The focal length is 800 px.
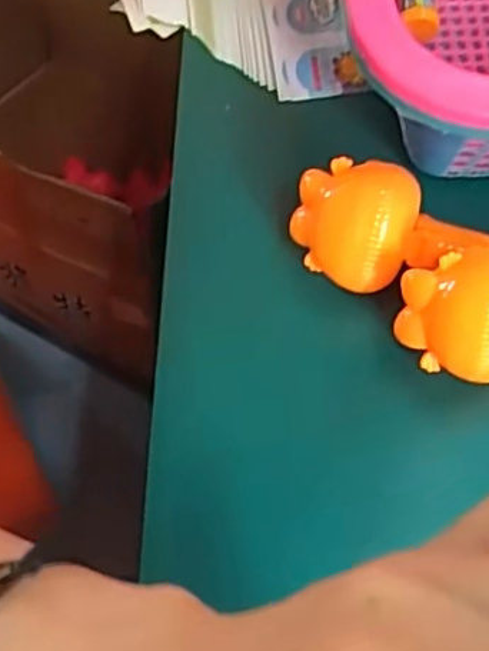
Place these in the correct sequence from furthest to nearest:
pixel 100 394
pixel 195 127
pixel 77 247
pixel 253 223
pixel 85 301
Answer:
1. pixel 100 394
2. pixel 85 301
3. pixel 77 247
4. pixel 195 127
5. pixel 253 223

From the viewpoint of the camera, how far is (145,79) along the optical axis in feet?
3.721

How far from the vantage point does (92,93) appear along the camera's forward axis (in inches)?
46.48

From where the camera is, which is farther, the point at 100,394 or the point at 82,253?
the point at 100,394

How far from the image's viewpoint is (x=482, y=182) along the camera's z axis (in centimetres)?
35.8

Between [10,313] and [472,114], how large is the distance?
1038mm

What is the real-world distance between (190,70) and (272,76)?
0.045 m

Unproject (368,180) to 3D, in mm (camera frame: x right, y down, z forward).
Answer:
(47, -54, 305)

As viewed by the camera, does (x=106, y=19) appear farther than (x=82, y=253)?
Yes

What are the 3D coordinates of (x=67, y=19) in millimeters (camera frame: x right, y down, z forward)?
(-233, -405, 1115)

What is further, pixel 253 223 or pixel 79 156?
pixel 79 156

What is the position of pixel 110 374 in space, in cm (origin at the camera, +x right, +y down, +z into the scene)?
(-19.8, 7.4, 119.5)

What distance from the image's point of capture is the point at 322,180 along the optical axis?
313mm

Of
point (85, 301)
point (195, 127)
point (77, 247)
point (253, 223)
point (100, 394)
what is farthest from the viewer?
point (100, 394)

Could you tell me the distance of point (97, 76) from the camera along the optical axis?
3.793 feet

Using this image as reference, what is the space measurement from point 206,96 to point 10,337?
891 millimetres

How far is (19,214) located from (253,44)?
0.626 meters

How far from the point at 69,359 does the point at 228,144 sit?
883 millimetres

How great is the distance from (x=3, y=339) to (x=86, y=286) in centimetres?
27.3

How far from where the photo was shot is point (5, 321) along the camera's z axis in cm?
122.4

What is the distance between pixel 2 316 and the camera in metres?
1.223

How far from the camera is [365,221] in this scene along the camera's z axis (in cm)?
30.4

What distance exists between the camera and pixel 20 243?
1.025 m
